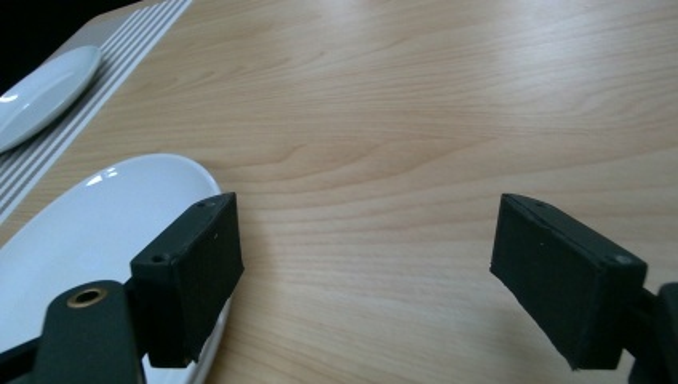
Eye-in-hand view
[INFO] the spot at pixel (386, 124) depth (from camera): 0.201 m
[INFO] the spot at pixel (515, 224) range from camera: 0.087 m
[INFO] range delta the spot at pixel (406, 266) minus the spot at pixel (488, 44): -0.056 m
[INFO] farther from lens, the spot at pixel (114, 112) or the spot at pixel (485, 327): the spot at pixel (114, 112)
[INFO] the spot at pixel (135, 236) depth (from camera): 0.219 m
